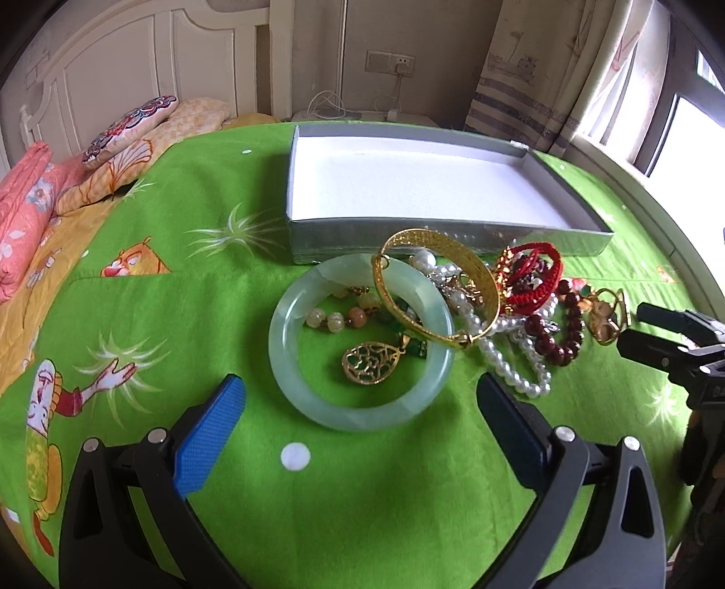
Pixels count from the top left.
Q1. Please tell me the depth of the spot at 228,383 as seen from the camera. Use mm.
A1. Looks like 97 mm.

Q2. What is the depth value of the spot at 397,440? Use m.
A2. 0.104 m from the camera.

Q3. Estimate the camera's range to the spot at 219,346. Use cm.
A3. About 12.3 cm.

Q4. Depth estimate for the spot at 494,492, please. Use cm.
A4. Roughly 8.9 cm.

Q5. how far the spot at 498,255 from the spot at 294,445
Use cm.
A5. Around 16.8 cm, point to point.

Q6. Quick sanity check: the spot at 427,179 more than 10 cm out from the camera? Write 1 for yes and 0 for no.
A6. 1

